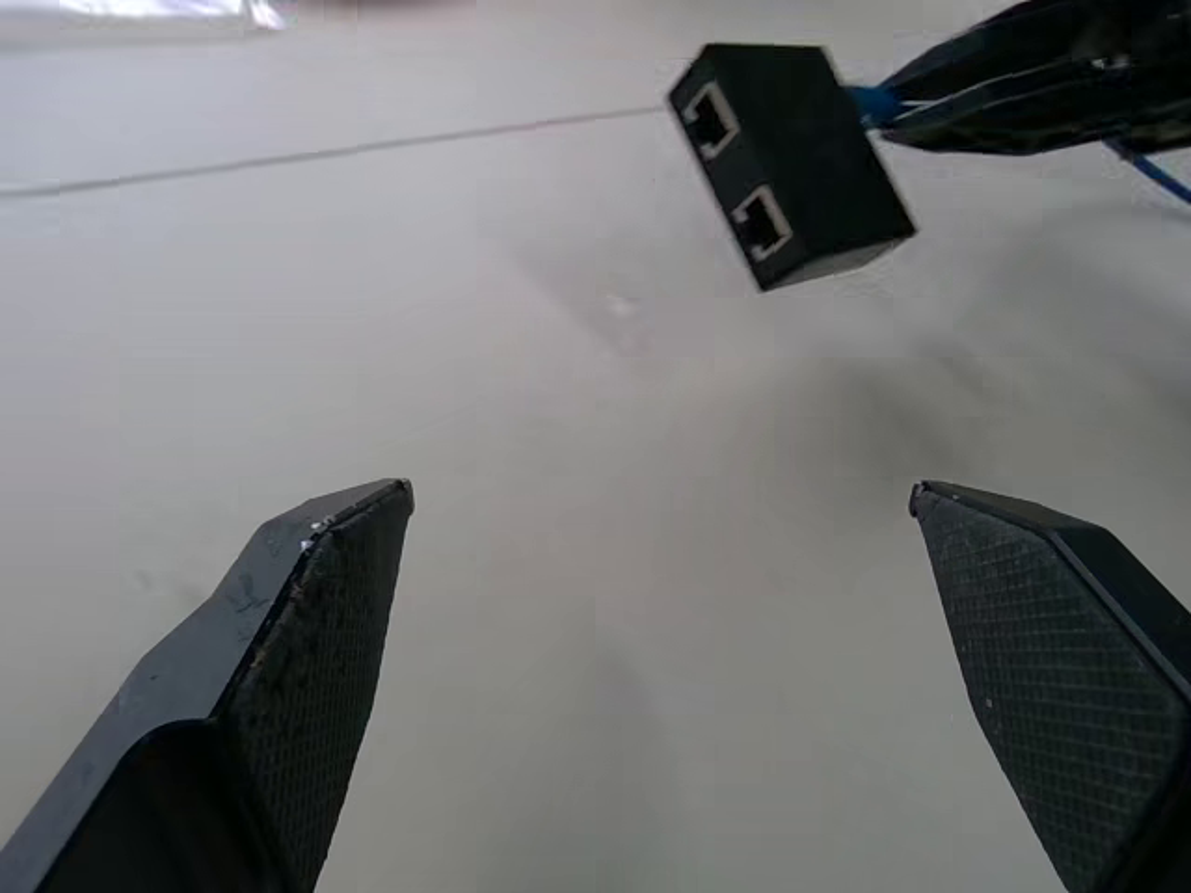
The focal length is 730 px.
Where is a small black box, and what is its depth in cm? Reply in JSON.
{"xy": [808, 199], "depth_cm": 15.5}
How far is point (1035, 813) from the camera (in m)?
0.073
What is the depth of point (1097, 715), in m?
0.064
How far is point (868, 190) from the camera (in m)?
0.161
